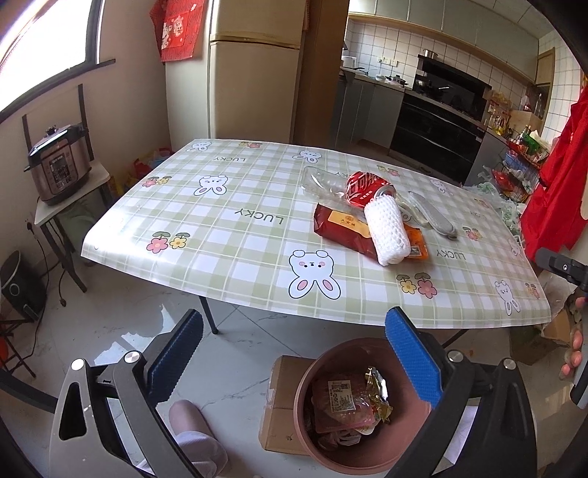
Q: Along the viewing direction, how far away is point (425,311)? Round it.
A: It's 30 cm away.
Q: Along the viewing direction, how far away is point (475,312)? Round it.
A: It's 30 cm away.
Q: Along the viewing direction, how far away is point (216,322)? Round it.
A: It's 75 cm away.
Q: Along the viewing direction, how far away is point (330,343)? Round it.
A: It's 74 cm away.
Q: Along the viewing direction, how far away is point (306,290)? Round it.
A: It's 32 cm away.
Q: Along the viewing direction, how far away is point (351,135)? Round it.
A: It's 193 cm away.
